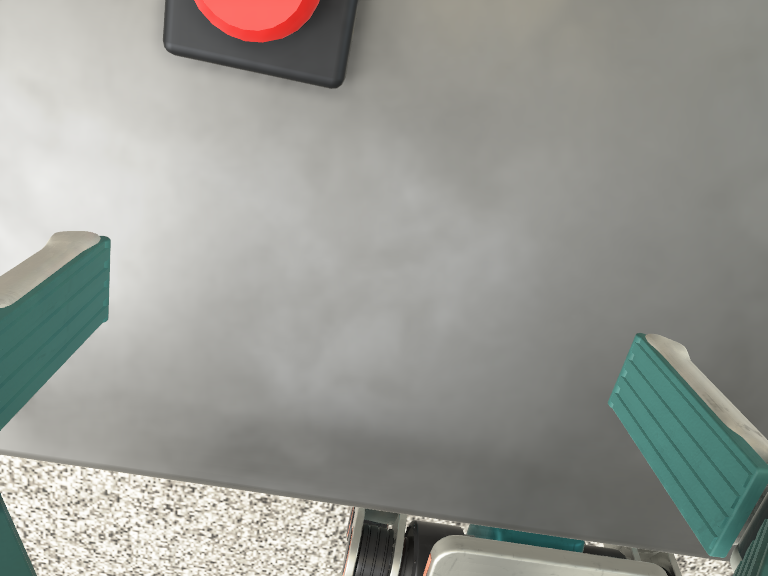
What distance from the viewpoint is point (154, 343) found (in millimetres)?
323

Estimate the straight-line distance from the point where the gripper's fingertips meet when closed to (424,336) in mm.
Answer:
155

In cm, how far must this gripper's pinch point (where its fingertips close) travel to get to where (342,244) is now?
13.6

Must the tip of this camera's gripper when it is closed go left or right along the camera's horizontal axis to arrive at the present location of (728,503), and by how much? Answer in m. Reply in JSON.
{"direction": "right", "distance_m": 0.073}

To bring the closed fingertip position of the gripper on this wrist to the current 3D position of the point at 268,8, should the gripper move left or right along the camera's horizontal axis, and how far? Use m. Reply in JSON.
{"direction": "left", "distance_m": 0.038}

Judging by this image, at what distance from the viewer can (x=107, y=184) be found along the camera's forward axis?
289 mm

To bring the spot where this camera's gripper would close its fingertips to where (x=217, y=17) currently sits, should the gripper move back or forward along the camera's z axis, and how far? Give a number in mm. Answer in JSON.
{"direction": "forward", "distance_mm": 42}

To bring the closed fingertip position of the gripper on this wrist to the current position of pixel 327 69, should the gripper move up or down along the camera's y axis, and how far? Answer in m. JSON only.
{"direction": "up", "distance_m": 0.098}

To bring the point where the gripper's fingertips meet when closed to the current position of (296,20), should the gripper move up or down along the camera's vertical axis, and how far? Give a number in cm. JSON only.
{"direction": "up", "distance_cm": 10.5}

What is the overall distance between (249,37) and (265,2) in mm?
14

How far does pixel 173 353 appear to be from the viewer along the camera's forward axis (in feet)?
1.07

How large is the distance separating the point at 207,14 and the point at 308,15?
35 mm

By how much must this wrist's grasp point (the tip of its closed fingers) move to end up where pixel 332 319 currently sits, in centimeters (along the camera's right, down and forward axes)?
(-2.4, 0.6, 14.7)

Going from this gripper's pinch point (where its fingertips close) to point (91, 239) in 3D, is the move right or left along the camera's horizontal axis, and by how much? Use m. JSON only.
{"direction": "left", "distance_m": 0.071}

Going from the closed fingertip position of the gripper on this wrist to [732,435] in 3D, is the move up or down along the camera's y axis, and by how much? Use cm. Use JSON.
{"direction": "down", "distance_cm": 2.1}

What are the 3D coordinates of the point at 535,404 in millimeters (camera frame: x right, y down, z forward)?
(84, 65, 343)

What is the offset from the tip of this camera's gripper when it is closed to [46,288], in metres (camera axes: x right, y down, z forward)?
(-0.069, -0.010, -0.042)

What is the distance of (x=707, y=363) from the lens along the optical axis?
1.097 feet

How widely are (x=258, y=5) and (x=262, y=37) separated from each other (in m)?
0.01

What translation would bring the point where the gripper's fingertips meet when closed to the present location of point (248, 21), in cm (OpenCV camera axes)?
(-4.5, -10.3, 4.2)
